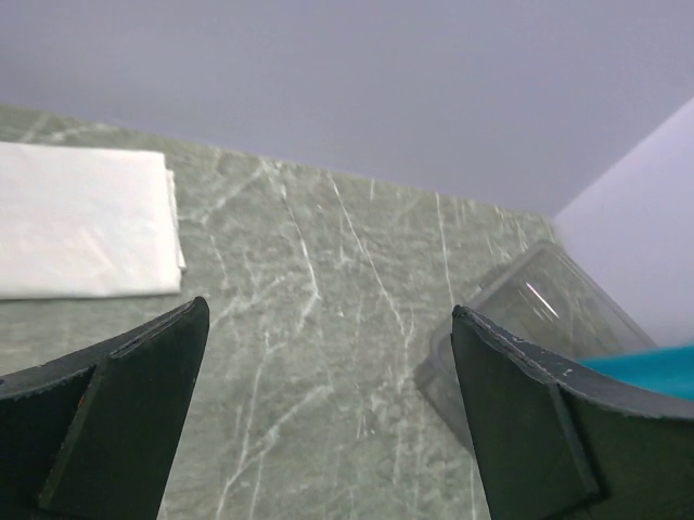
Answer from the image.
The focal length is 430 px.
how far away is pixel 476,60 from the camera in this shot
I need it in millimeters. approx. 640 mm
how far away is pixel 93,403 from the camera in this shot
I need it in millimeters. approx. 83 mm
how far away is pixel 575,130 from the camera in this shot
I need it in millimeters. approx. 799 mm
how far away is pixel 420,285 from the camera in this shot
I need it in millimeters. approx. 679 mm
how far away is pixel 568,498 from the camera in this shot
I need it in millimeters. approx. 72 mm
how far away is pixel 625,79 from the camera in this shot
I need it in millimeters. approx. 724 mm
